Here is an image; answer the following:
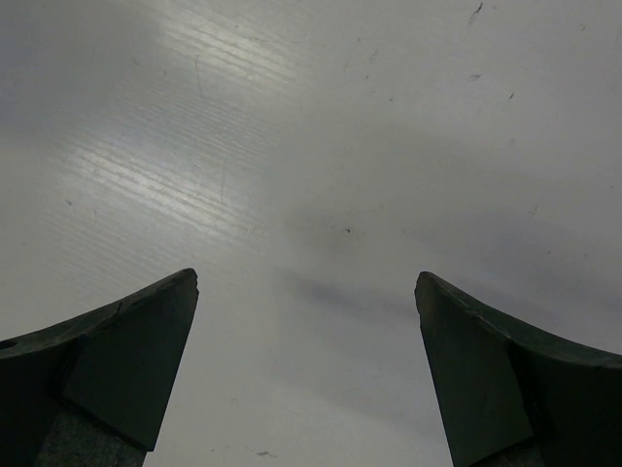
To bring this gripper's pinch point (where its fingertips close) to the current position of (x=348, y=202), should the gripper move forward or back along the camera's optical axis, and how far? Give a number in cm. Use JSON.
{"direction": "forward", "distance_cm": 5.5}

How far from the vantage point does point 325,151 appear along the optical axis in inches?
7.85

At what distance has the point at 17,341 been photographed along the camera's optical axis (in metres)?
0.08

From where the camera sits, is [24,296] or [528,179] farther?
[24,296]

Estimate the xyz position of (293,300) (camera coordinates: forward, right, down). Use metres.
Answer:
(0.219, -0.014, 0.039)

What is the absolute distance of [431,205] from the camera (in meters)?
0.20

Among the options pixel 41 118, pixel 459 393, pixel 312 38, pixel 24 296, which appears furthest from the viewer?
pixel 24 296

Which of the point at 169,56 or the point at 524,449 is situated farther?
the point at 169,56

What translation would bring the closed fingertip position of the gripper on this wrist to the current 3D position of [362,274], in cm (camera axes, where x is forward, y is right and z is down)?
(6.2, 3.0, 0.5)

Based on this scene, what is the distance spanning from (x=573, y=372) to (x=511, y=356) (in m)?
0.02

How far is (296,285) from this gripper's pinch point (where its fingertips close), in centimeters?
6.9

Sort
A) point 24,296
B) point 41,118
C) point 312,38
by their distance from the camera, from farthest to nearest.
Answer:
point 24,296 → point 41,118 → point 312,38

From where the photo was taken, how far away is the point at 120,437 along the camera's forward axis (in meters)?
0.10

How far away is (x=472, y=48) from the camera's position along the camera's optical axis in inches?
7.17

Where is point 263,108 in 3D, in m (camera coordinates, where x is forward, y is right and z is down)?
(0.198, -0.029, -0.064)

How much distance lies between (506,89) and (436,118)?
0.116 feet

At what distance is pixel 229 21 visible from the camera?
0.19m

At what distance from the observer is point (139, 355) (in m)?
0.10

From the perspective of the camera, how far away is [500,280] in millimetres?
204

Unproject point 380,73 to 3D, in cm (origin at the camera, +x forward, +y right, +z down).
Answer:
(18.9, 3.1, -7.8)

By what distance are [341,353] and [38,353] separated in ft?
0.57

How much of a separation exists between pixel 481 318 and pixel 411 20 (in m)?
0.15

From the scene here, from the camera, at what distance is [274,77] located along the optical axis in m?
0.19

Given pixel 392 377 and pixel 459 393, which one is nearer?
pixel 459 393

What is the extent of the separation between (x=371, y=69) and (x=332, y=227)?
8.2 cm

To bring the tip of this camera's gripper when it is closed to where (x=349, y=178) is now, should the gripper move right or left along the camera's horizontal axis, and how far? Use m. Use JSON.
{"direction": "right", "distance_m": 0.021}

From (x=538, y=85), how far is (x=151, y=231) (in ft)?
0.71
